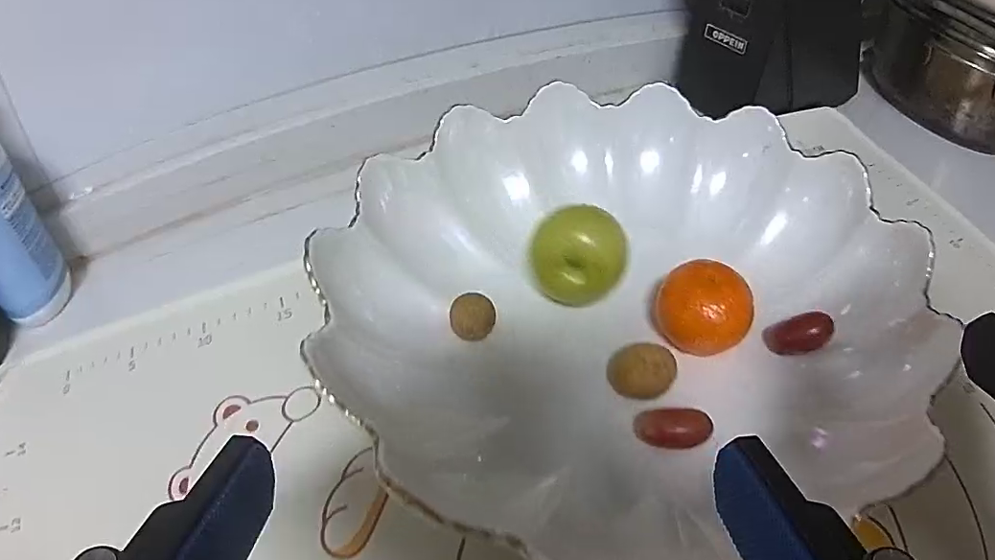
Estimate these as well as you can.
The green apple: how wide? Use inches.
1.8
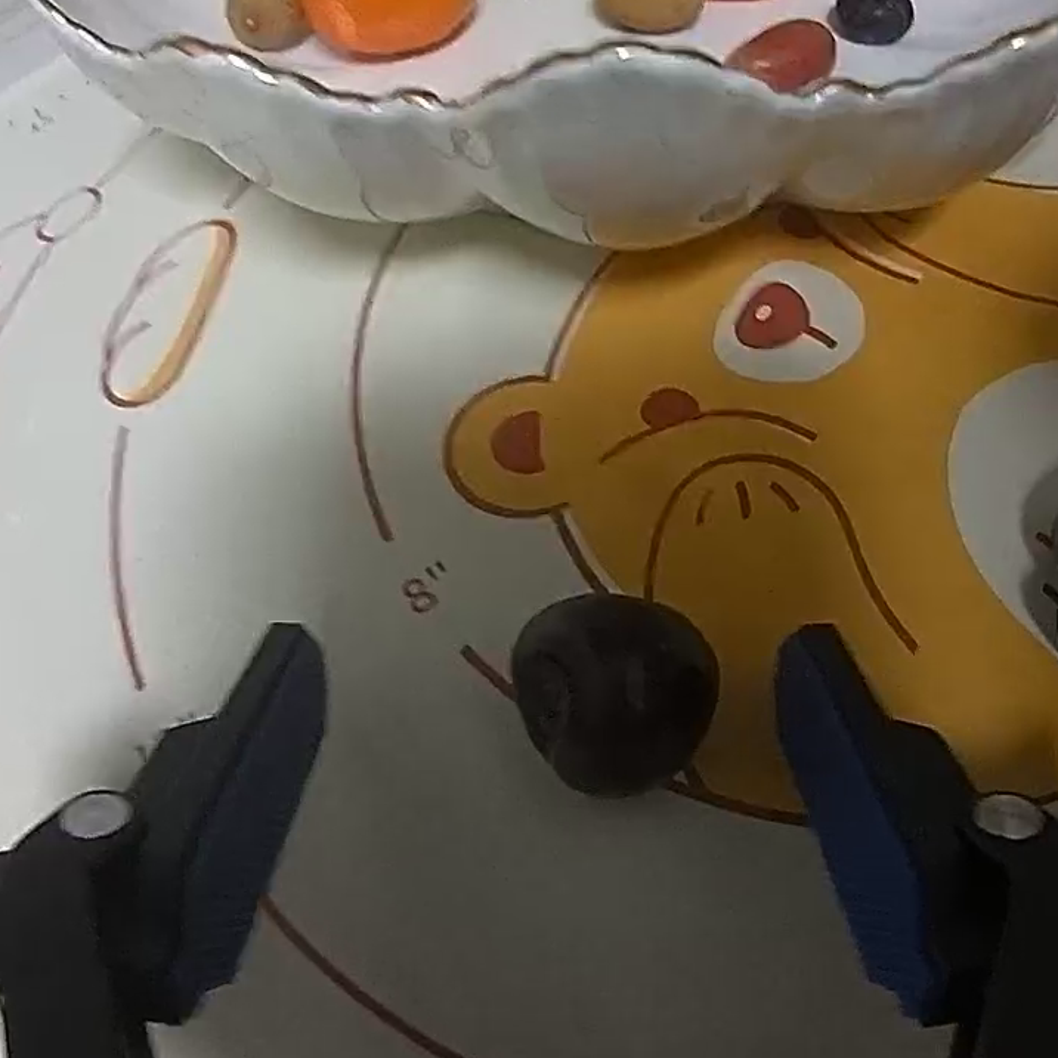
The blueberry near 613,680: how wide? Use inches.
1.0
